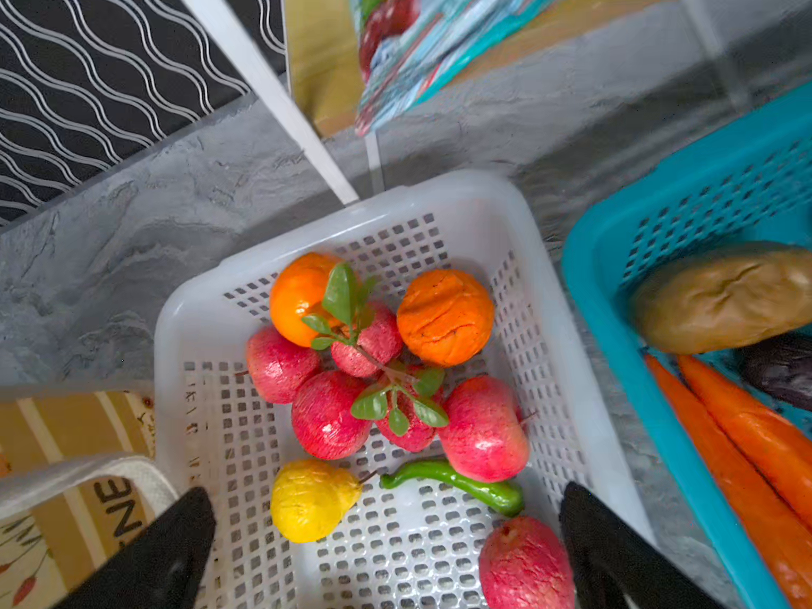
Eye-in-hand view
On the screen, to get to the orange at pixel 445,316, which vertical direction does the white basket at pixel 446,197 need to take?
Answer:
down
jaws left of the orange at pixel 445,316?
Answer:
yes
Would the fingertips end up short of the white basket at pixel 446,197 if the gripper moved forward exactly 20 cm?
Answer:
no
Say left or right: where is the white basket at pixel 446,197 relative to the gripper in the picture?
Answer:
right
